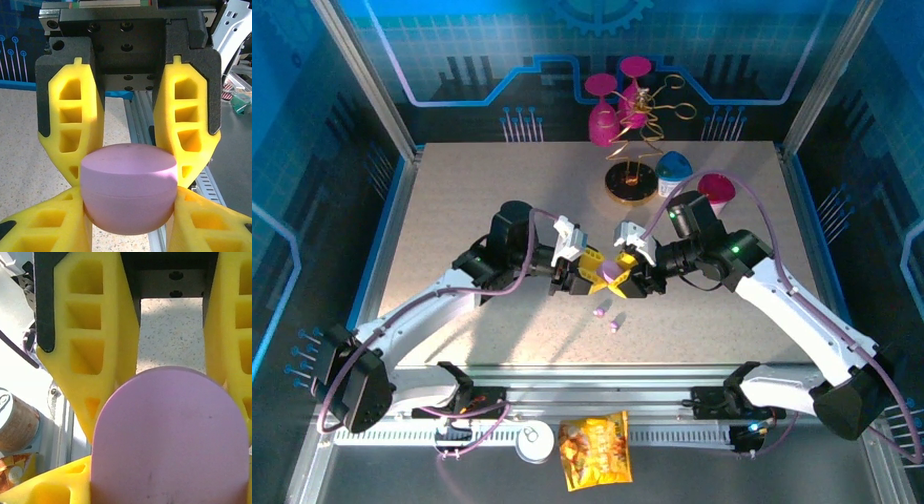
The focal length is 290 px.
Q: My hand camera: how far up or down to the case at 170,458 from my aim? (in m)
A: 0.022 meters up
